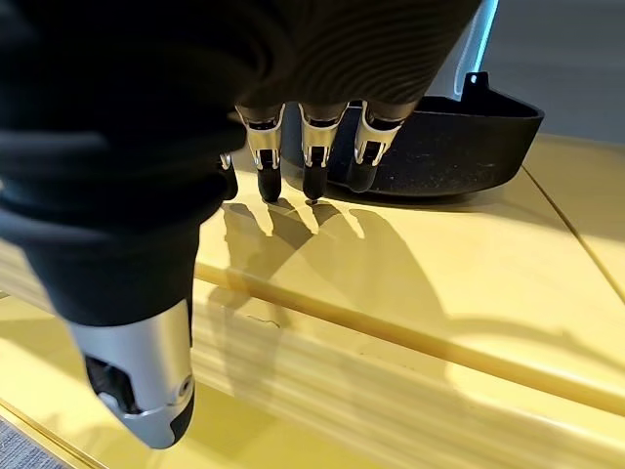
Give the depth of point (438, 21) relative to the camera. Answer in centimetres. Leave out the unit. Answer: 6
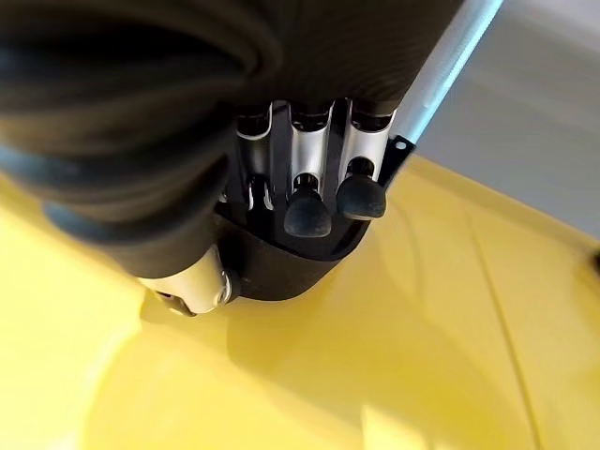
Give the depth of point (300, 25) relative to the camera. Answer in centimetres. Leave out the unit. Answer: 6
